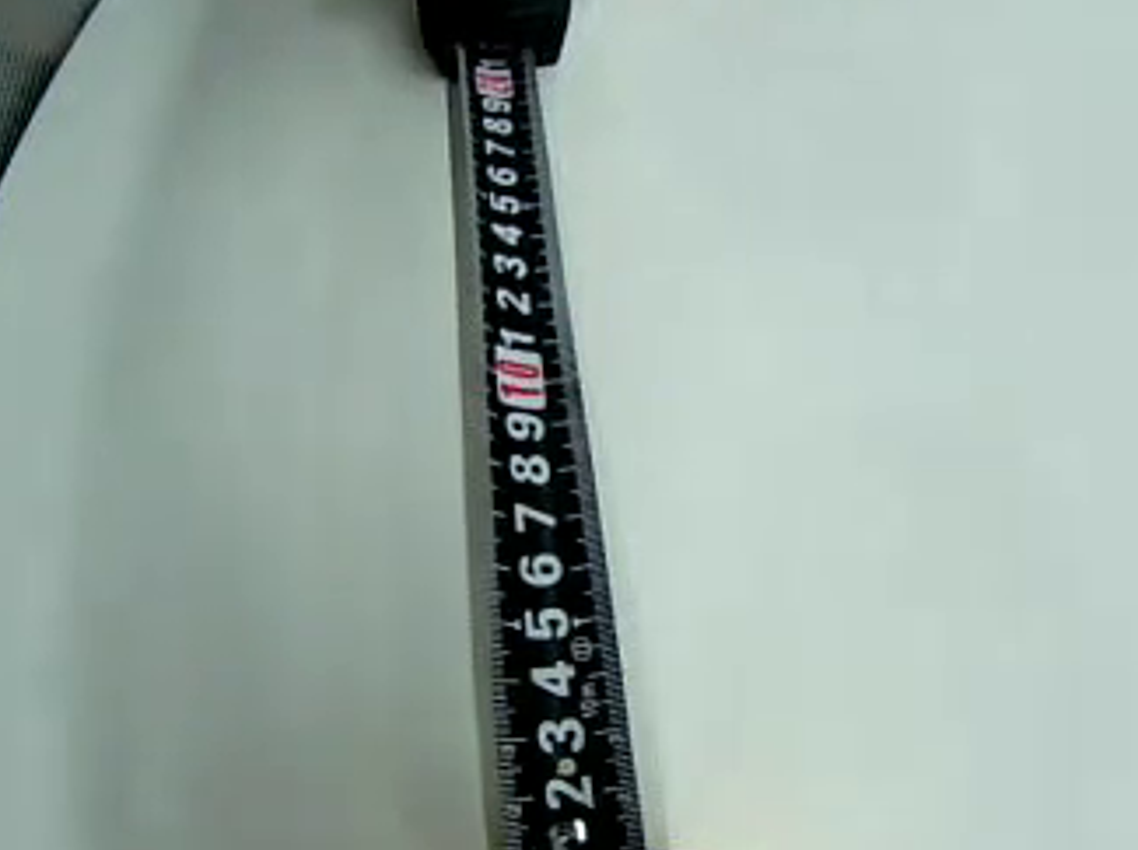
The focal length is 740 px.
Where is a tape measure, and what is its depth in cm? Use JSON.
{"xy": [572, 848], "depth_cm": 11.4}
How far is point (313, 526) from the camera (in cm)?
14.6
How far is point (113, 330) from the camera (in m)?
0.163
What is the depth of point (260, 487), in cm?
14.8
